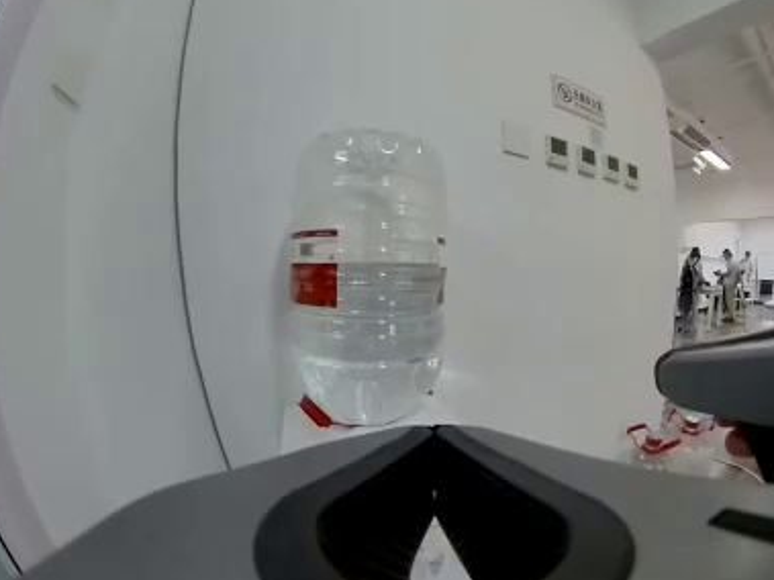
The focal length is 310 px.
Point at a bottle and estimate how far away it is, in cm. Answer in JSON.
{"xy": [366, 276], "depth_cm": 39.8}
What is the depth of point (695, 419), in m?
0.973
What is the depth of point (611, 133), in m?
0.975
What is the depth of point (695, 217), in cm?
452.6
